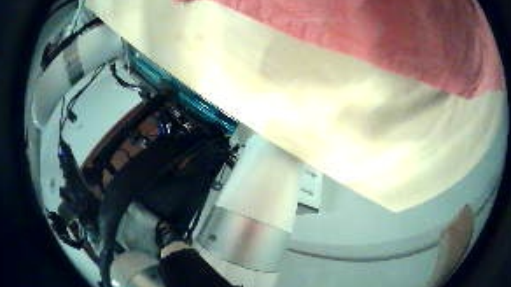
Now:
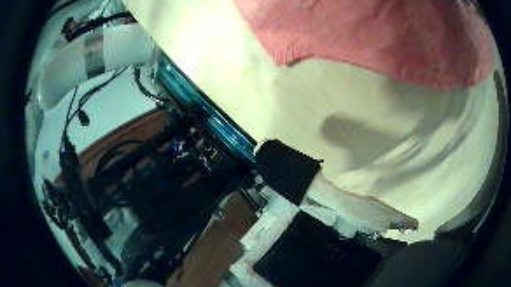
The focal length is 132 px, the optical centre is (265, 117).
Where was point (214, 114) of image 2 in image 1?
[178, 86]
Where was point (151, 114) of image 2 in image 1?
[138, 108]
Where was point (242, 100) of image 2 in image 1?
[183, 60]
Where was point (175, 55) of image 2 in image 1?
[135, 39]
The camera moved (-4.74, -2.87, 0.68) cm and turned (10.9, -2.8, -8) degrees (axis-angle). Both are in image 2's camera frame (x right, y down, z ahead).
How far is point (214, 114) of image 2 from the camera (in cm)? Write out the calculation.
In image 1: (178, 86)
Lens distortion: too large to triangulate
Depth ≈ 22.0 cm
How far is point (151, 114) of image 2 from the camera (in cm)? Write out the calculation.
In image 1: (138, 108)
Lens distortion: too large to triangulate
Depth ≈ 118.8 cm
